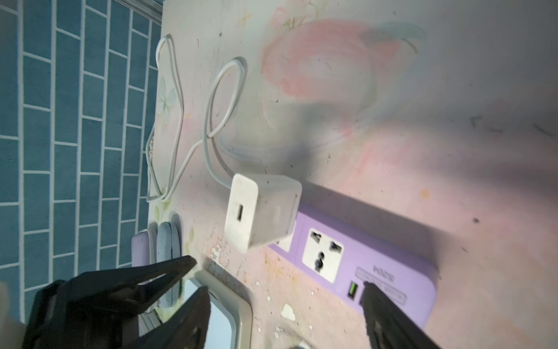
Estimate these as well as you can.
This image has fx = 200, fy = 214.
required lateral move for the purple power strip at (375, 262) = right
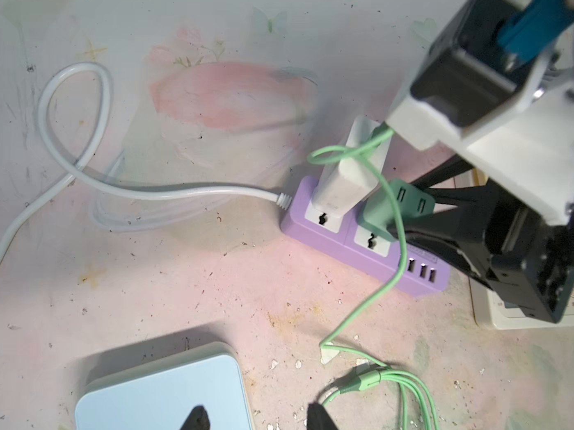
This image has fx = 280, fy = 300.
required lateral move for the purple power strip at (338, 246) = right
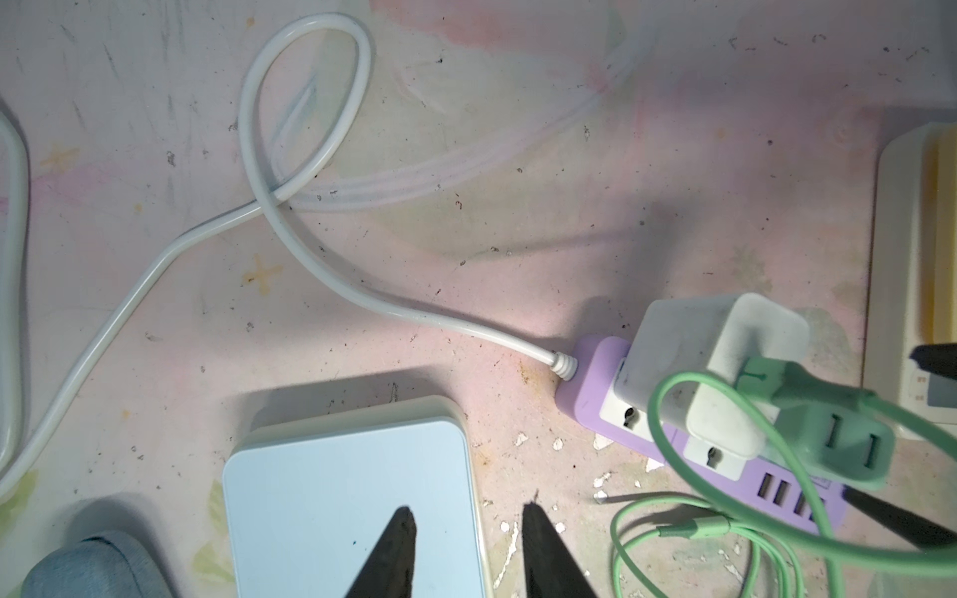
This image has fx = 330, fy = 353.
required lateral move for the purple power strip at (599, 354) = right
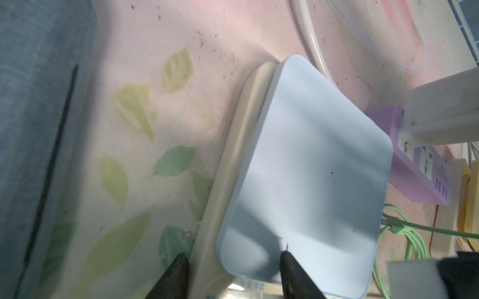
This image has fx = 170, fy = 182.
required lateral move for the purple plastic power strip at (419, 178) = right
